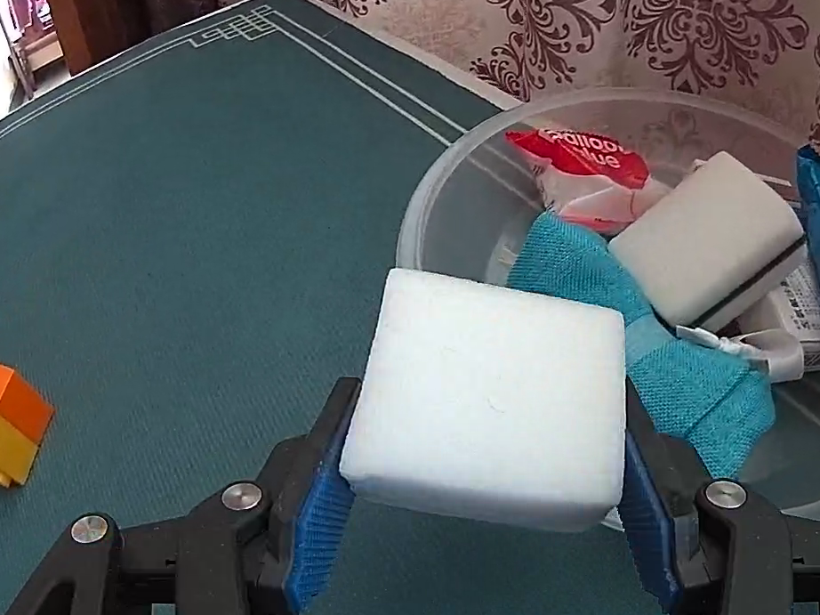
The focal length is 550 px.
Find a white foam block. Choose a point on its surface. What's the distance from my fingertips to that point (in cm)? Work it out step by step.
Where the fingertips would meet: at (487, 389), depth ≈ 13.1 cm
White foam block: at (489, 404), depth ≈ 9.2 cm
Forward = object depth − fingertip depth = 9.2 − 13.1 = -3.9 cm
Right of the fingertips ≈ 0.0 cm
Down from the fingertips ≈ -0.8 cm
Total distance = √(forward² + right² + down²) = √((-3.9)² + 0.0² + (-0.8)²) = 4.0 cm
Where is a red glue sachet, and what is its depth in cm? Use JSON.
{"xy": [578, 159], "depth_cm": 22.4}
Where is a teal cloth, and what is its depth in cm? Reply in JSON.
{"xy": [671, 377], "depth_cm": 14.7}
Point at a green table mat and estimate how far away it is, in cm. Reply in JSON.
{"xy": [173, 244], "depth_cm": 23.9}
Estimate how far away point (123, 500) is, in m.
0.149
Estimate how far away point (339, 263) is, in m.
0.232
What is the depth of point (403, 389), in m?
0.092
